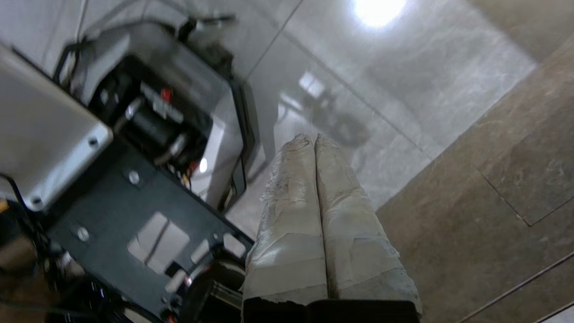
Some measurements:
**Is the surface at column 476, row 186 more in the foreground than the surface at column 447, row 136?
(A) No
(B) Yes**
(B)

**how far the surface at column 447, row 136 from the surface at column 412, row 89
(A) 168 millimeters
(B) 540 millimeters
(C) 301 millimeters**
(A)

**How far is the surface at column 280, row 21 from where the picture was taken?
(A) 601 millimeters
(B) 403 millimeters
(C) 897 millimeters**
(C)

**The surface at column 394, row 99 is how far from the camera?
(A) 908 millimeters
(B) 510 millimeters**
(A)

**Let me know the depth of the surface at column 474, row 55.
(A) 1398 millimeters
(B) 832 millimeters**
(B)

